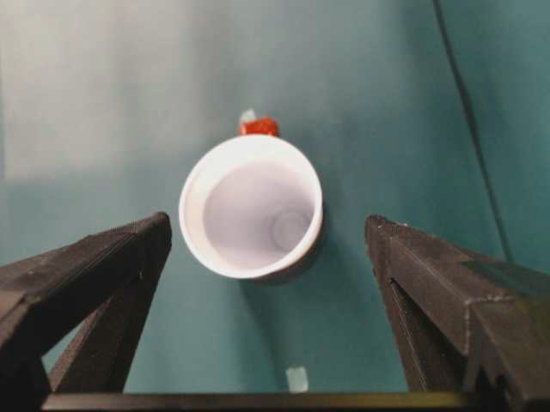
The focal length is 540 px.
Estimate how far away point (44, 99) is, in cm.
41.2
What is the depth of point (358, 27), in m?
0.403
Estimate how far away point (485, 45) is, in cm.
39.2
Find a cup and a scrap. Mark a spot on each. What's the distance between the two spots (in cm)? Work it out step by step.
Cup: pixel (251, 207), depth: about 34.8 cm
Scrap: pixel (296, 378), depth: about 35.0 cm
Offset across the image: about 11.5 cm
Depth offset = 35.0 - 34.8 = 0.2 cm
Total distance = sqrt(offset across the image^2 + depth offset^2) = sqrt(11.5^2 + 0.2^2) = 11.5 cm
